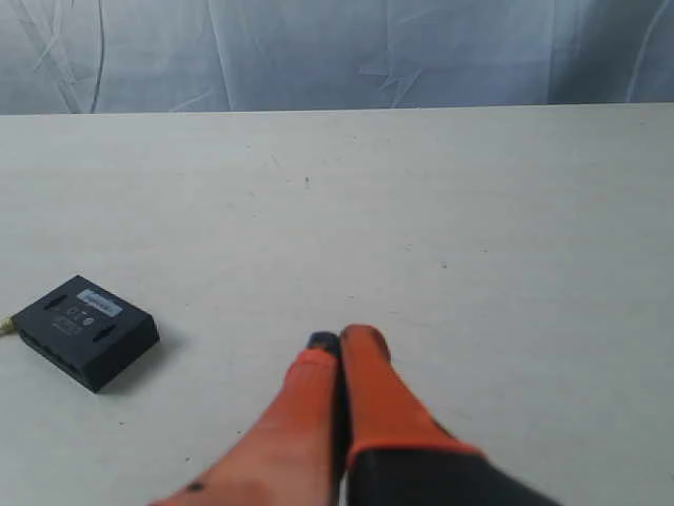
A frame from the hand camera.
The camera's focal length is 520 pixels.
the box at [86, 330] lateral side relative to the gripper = left
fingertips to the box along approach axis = 19.7 cm
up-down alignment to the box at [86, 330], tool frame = 10.6 cm down
